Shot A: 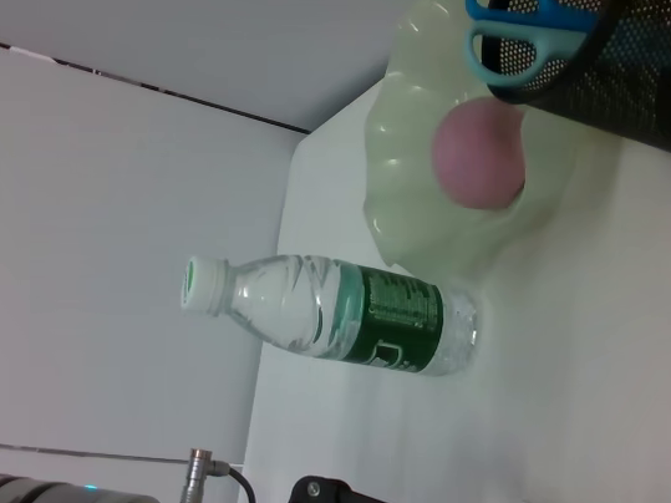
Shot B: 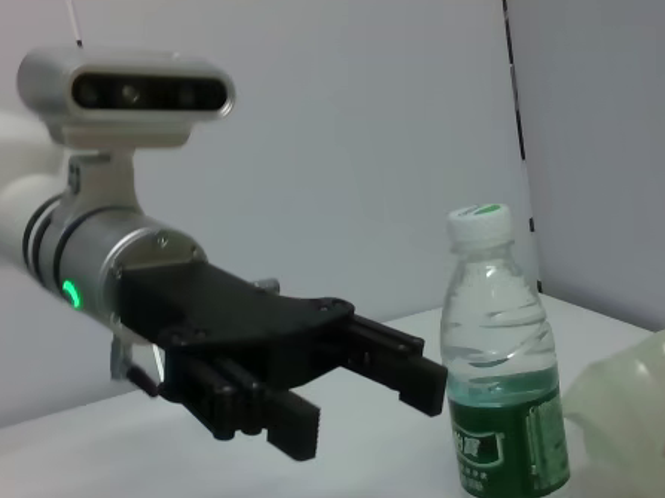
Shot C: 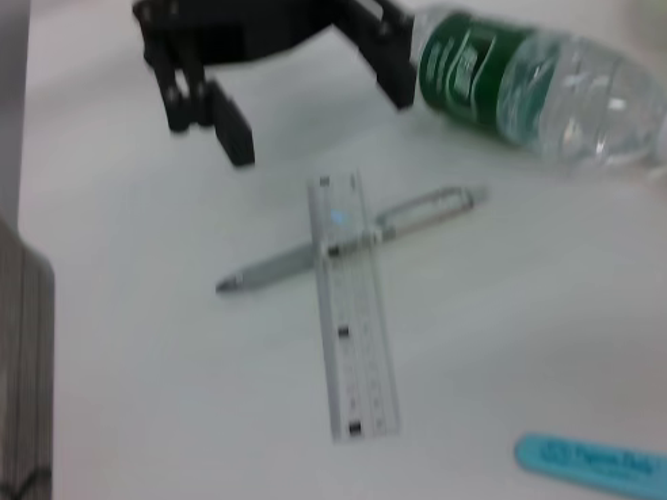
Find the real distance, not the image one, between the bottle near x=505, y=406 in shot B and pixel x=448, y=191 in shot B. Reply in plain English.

48.6 cm

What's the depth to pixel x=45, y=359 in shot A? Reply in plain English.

Maybe 78.9 cm.

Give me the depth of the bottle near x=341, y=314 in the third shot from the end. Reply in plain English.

42.7 cm, roughly.

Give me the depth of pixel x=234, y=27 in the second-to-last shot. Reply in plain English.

Roughly 82.9 cm.

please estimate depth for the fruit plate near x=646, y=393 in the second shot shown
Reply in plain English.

It's roughly 54.2 cm from the lens.

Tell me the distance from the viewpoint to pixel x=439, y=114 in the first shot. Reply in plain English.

Around 52.3 cm.

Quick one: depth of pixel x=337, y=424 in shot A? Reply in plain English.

62.8 cm, roughly.

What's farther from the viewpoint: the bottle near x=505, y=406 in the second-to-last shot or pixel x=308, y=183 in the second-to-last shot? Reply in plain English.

pixel x=308, y=183 in the second-to-last shot

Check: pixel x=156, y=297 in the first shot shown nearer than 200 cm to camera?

yes

